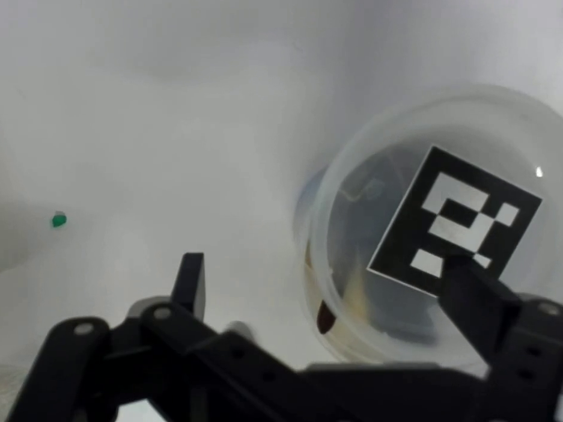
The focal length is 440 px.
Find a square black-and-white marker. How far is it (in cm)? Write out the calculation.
Location: (464, 213)
Opposite edges: (424, 292), (487, 172)
Size in the image = √((487 − 424)² + (292 − 172)²) = 136 px
Actual size ≈ 5.8 cm
Depth = focal length × actual size / size in the image = 440 × 5.8 / 136 = 18.8 cm
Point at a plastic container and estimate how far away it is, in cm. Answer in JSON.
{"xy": [480, 122], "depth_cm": 16.7}
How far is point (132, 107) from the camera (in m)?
0.24
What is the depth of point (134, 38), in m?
0.23
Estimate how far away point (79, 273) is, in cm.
25.5
